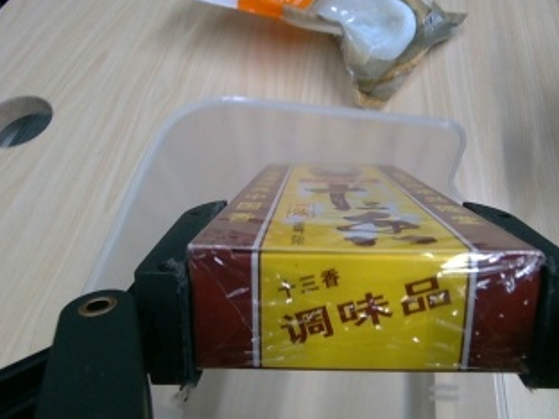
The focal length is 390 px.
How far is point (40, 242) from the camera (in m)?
0.229
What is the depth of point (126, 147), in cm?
26.7
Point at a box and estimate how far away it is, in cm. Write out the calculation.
Location: (355, 276)
Opposite edges: (190, 265), (539, 269)
Size in pixels = √((539 - 190)² + (269 - 265)²) = 349 px
True size ≈ 6.0 cm
Distance = focal length · true size / size in pixels = 390 · 6.0 / 349 = 6.7 cm
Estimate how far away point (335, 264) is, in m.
0.066
